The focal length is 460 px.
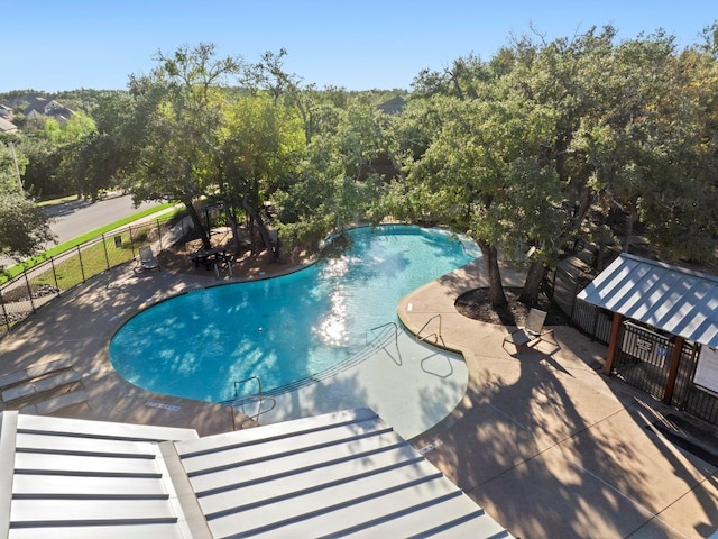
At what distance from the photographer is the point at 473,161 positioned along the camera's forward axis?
12617 mm

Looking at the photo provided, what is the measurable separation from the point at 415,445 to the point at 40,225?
1335cm

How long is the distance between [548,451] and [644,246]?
15.0 metres

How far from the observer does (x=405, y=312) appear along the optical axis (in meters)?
15.6

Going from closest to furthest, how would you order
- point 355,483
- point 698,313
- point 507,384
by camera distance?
point 355,483
point 698,313
point 507,384

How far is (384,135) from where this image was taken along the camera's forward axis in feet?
86.0

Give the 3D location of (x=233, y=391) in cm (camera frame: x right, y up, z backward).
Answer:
(-332, -323, -1233)

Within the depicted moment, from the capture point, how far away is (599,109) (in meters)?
12.9

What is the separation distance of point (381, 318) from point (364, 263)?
587 centimetres

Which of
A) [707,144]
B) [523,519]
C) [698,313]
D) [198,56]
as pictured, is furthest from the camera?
[198,56]

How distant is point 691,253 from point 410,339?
7.81 meters

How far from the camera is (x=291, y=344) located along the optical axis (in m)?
14.6

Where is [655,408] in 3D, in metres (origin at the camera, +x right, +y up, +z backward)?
(6.59, -3.08, -10.32)

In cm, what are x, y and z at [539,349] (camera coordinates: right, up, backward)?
(500, -223, -1291)

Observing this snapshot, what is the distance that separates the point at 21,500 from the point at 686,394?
39.5 ft

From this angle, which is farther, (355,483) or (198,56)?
(198,56)

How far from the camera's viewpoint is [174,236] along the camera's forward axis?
24.0 m

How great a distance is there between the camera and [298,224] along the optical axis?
54.9 feet

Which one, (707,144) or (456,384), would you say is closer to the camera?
(456,384)

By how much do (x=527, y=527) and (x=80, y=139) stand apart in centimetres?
1954

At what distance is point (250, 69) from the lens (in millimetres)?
21422

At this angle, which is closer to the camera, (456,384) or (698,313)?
(698,313)

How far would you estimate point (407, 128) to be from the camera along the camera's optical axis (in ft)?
81.0
